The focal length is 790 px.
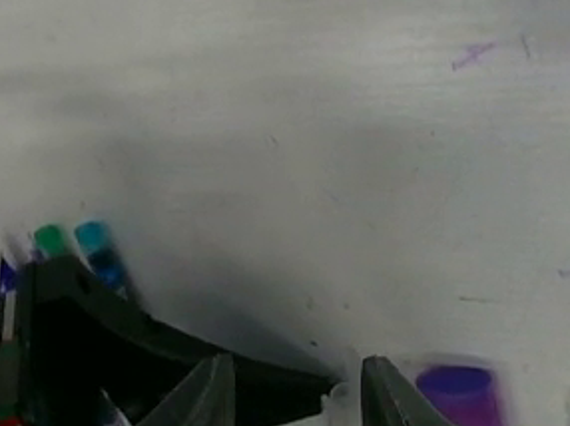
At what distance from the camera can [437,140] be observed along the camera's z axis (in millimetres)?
228

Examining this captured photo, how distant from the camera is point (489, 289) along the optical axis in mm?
248

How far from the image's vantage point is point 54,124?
0.985ft

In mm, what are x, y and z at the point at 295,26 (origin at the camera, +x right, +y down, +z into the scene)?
(3, -54, 228)

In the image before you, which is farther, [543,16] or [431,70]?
[431,70]

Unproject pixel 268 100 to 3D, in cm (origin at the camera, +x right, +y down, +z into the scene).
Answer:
(-0.5, -3.6, 24.7)

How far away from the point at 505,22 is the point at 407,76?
0.032 m

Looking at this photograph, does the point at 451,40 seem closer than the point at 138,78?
Yes

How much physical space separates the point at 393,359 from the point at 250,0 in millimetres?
137

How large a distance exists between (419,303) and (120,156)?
12.2 centimetres

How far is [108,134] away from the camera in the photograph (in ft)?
0.951

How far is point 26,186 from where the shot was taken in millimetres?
329

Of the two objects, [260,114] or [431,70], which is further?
[260,114]

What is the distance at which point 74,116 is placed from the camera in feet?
0.960

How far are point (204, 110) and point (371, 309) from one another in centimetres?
9.0

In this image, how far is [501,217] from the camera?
232 millimetres

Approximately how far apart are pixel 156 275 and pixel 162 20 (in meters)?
0.113

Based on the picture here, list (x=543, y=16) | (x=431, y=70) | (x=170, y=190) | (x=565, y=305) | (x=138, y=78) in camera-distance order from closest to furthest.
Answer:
1. (x=543, y=16)
2. (x=431, y=70)
3. (x=565, y=305)
4. (x=138, y=78)
5. (x=170, y=190)

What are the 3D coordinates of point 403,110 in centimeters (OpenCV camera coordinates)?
(3.4, -3.0, 22.7)

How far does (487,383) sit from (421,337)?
27 mm

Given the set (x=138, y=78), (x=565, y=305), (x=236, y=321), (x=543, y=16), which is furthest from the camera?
(x=236, y=321)

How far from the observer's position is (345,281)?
0.901ft

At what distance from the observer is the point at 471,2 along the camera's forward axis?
0.660ft
